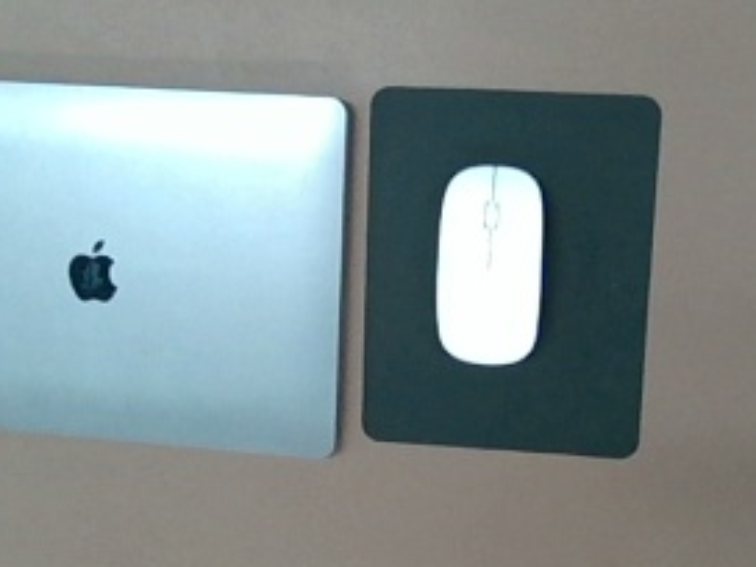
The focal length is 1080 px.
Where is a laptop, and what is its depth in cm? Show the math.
Location: (93, 259)
Edge pixels: (85, 433), (102, 86)
Size in pixels = √((102 − 85)² + (433 − 86)²) = 347 px
Real size ≈ 20.9 cm
Depth = focal length × real size ÷ size in pixels = 1080 × 20.9 ÷ 347 = 65.0 cm
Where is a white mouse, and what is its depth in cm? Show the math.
Location: (493, 209)
Edge pixels: (485, 365), (493, 165)
Size in pixels = √((493 − 485)² + (365 − 165)²) = 200 px
Real size ≈ 11.4 cm
Depth = focal length × real size ÷ size in pixels = 1080 × 11.4 ÷ 200 = 61.6 cm
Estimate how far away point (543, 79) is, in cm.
60.3
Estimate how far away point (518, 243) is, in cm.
61.2
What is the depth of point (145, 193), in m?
0.63
